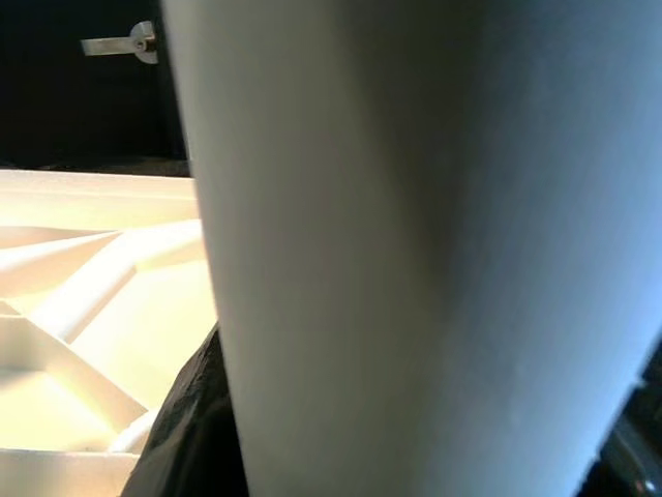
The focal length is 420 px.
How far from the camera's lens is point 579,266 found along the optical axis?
5.1 cm

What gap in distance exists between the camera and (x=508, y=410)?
57 millimetres

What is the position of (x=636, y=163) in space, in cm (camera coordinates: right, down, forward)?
(3.5, -0.9, 4.7)

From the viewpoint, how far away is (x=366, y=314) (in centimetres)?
5.3

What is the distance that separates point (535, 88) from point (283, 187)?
0.031m

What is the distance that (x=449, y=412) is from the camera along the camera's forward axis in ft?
0.187

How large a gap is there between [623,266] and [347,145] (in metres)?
0.038

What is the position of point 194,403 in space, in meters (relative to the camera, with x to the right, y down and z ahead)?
(-0.020, 0.024, 0.063)

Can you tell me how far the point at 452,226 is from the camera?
0.157ft

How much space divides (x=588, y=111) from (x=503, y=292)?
0.022 meters

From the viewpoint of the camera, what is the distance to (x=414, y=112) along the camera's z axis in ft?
0.147

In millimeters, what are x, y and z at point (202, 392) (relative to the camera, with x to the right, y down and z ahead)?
(-20, 23, 64)

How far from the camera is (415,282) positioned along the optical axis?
0.050 meters

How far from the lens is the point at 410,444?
5.9 cm

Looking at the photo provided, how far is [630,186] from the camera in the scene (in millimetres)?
48

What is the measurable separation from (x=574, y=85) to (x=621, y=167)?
0.011m

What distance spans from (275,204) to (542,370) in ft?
0.137

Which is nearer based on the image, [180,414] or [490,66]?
[490,66]

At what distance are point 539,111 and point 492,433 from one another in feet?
0.141
